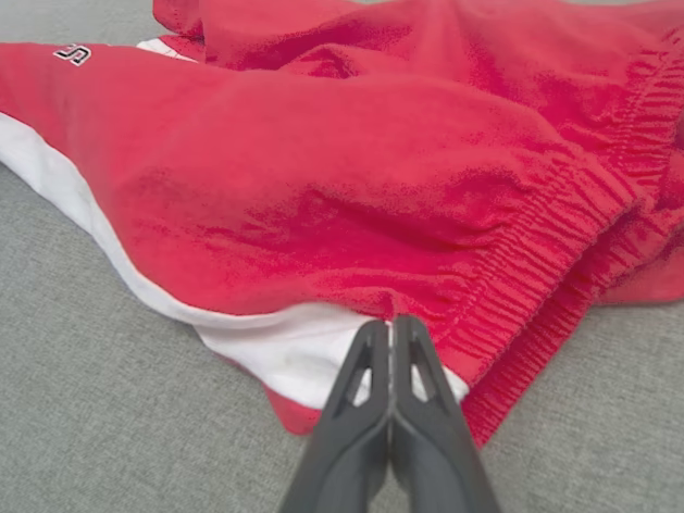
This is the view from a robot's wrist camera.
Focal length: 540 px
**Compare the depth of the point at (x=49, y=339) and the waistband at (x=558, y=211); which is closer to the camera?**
waistband at (x=558, y=211)

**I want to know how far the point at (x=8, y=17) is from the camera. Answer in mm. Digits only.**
484

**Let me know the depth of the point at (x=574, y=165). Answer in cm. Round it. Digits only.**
13

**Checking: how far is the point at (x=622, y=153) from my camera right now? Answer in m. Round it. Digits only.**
0.15

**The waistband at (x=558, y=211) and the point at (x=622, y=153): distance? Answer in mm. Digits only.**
48

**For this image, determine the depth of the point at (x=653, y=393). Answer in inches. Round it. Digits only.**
5

